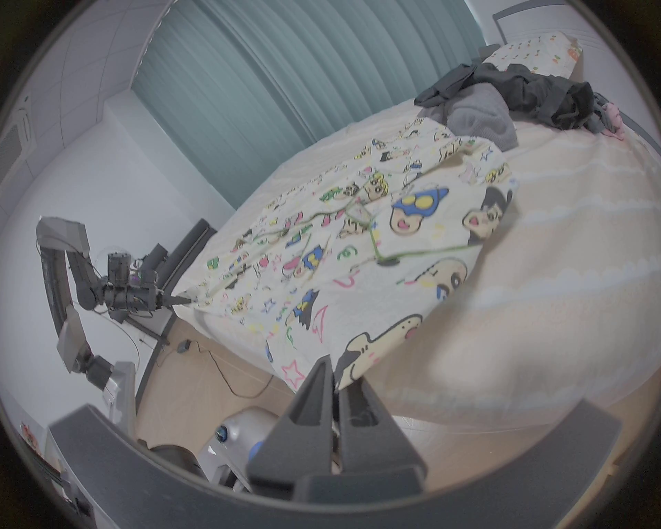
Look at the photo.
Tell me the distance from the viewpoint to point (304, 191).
44.2 centimetres.
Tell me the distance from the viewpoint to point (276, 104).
123.1 centimetres.
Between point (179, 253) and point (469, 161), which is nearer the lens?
Point (469, 161).
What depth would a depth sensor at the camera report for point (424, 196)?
14.6 centimetres.
